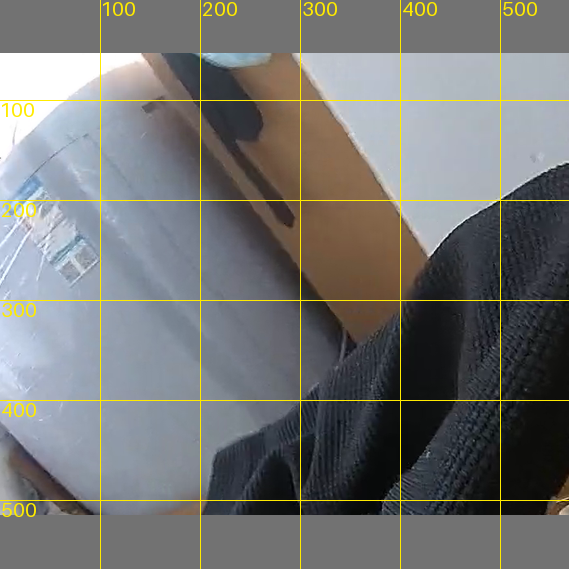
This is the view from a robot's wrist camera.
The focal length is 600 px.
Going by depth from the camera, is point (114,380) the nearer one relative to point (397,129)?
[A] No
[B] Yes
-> [A]
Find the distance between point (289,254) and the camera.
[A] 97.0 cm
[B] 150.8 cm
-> [A]
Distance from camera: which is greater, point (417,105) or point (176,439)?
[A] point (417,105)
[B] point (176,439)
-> [B]
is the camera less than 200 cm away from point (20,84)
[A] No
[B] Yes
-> [B]
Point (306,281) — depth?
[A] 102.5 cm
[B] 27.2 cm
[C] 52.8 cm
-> [A]
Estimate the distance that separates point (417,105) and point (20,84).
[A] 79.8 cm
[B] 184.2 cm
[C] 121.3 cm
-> [A]
